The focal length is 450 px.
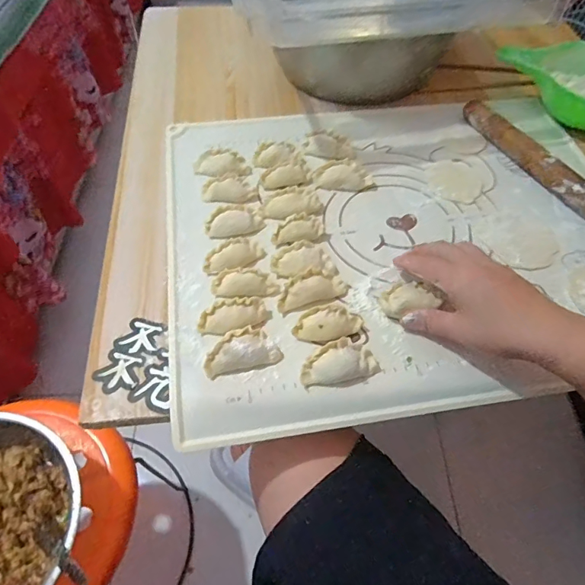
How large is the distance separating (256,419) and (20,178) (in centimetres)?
77.4

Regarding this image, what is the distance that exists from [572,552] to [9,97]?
4.347ft

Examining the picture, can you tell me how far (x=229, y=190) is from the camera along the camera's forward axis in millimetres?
482

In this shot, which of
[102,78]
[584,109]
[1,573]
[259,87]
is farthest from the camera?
[102,78]

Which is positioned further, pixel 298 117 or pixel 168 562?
pixel 168 562

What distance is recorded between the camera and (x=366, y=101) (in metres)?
0.597

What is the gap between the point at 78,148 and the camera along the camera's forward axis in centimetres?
109.4

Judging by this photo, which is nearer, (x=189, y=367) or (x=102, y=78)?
(x=189, y=367)

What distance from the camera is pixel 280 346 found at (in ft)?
1.289

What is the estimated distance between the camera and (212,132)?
55.3cm

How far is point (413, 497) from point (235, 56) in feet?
2.036

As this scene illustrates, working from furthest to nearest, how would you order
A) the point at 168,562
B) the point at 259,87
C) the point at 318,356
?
the point at 168,562 → the point at 259,87 → the point at 318,356

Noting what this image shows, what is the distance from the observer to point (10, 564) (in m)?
0.469

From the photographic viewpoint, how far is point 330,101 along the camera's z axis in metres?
0.605

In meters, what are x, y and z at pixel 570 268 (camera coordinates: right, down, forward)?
(0.277, -0.024, 0.449)

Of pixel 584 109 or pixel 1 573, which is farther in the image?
pixel 584 109

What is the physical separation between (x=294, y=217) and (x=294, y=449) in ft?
0.741

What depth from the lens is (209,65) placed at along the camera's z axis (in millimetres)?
648

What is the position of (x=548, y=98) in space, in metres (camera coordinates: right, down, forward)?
(0.320, -0.242, 0.563)

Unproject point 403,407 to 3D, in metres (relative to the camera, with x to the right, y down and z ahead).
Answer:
(0.091, 0.095, 0.369)

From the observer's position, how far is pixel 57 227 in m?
0.988

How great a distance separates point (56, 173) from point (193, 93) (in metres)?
0.528

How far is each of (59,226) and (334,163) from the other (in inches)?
29.17
